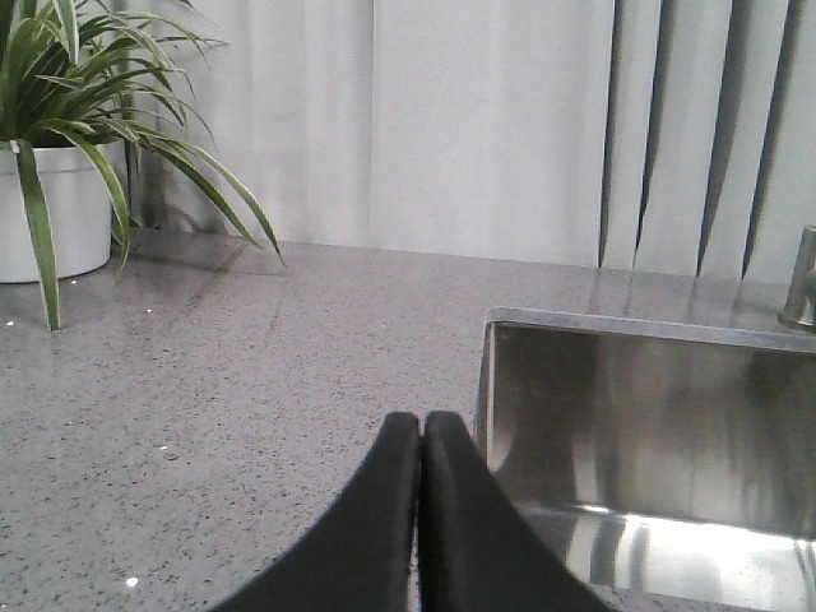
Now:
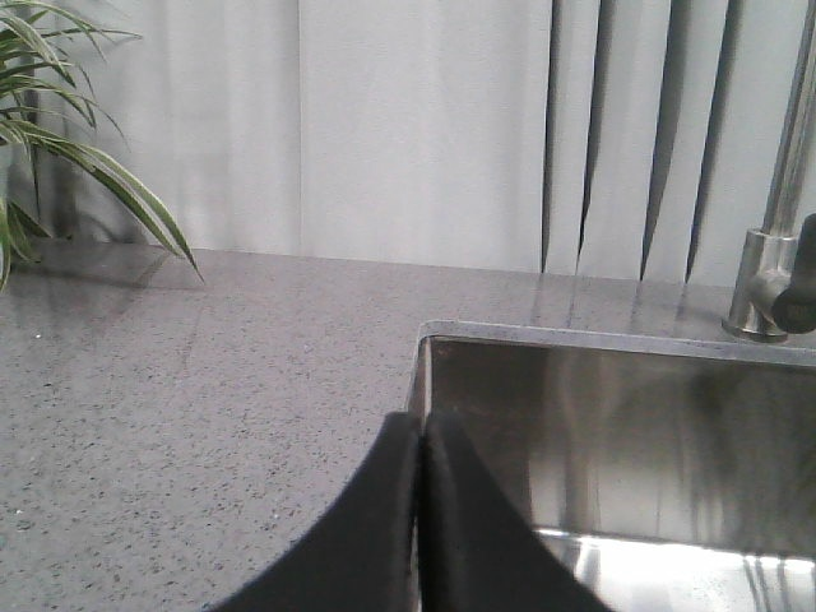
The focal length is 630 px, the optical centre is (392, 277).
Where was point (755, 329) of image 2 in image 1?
[810, 322]
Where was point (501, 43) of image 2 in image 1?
[565, 48]
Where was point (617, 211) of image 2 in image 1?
[675, 207]
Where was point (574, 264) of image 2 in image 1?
[631, 259]
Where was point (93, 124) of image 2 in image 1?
[184, 123]
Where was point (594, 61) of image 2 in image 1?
[655, 64]
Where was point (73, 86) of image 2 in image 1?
[168, 88]
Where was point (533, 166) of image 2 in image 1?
[593, 164]
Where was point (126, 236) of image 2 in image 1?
[209, 227]
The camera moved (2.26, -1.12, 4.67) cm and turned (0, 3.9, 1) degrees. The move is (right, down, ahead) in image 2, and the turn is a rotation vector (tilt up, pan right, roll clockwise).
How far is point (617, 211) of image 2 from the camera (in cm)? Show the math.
Match in image 1: (675, 207)
Lens distortion: small
Without the rotation = (675, 207) rotated by (0, -3.9, -1) degrees = (624, 204)
Shift in x = 624 - 617 = 7 px, too small to triangulate
Estimated depth ≈ 68.3 cm
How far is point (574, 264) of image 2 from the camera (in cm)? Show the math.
Match in image 1: (631, 259)
Lens distortion: small
Without the rotation = (631, 259) rotated by (0, -3.9, -1) degrees = (583, 256)
Shift in x = 583 - 574 = 9 px, too small to triangulate
Estimated depth ≈ 70.7 cm
